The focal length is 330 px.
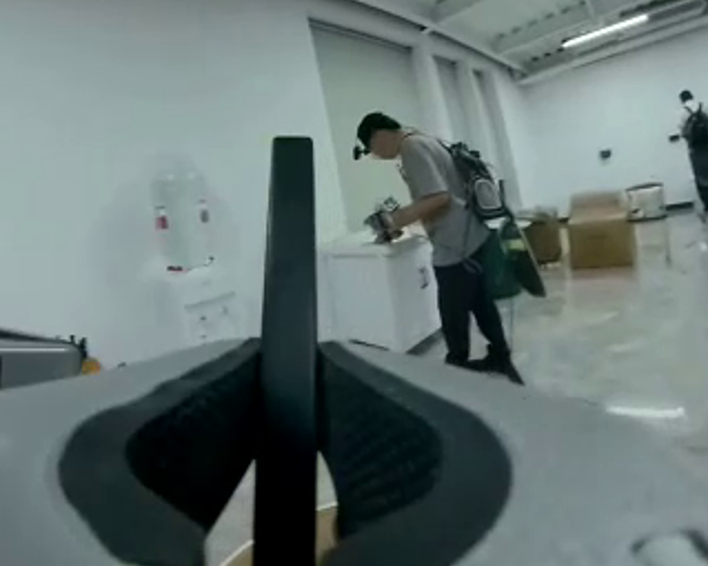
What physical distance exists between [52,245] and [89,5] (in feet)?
4.231

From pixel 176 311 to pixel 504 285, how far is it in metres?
2.753

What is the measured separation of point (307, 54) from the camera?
2.002 metres

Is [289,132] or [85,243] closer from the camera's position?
[85,243]

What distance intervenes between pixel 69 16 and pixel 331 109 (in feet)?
6.282

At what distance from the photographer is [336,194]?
2280mm

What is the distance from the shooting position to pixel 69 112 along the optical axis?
1074 millimetres

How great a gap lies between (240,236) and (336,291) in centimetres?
75.7

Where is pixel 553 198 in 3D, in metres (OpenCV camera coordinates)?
(3.409, -1.213, 5.366)

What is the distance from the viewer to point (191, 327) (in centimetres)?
139.3

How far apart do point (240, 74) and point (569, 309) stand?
2991 mm

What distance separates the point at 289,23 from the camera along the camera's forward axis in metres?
1.865

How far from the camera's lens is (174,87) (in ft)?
4.612

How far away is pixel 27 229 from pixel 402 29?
3.610m

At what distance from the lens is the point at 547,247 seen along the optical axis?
3.725 m

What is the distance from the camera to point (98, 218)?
127.5 centimetres

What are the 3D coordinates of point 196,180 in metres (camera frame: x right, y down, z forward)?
(-0.724, -0.445, 1.387)

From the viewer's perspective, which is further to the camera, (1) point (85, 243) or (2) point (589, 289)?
(2) point (589, 289)

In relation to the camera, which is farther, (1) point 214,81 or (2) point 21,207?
(1) point 214,81

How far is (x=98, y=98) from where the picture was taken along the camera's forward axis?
3.781 ft

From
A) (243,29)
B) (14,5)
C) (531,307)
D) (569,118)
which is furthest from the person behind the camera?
(569,118)

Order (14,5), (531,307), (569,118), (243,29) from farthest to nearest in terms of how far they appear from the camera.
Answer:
(569,118) → (531,307) → (243,29) → (14,5)

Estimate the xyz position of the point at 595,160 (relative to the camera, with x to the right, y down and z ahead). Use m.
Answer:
(3.925, -1.628, 4.730)
